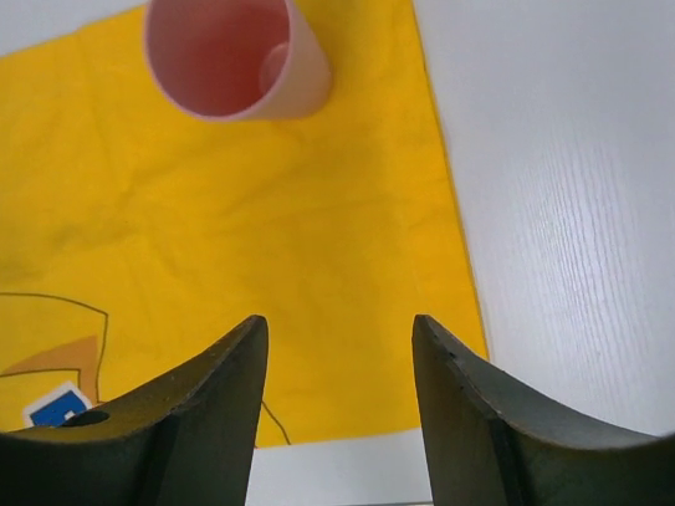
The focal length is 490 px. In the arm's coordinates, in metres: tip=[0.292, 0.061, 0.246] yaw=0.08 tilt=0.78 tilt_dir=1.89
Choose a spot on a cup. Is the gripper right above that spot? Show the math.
Cup: at (233, 40)
Going straight down, the gripper lands at: (411, 247)
Gap right in the picture ~ -0.115 m
Gap up in the picture ~ 0.141 m
Picture right, in the arm's axes = (cos(yaw), sin(yaw)) = (cos(0.08), sin(0.08)) = (0.997, 0.080)
Picture up, in the arm's axes = (-sin(yaw), cos(yaw)) = (-0.080, 0.997)
Move = gap right * picture right + gap up * picture up = -0.115 * (0.997, 0.080) + 0.141 * (-0.080, 0.997) = (-0.126, 0.131) m
Goal = tip + move = (0.292, 0.061) + (-0.126, 0.131) = (0.166, 0.192) m
Distance to move = sqrt((-0.126)**2 + 0.131**2) = 0.182 m
Lined up (within 0.02 m)? 0.182 >= 0.02, so no
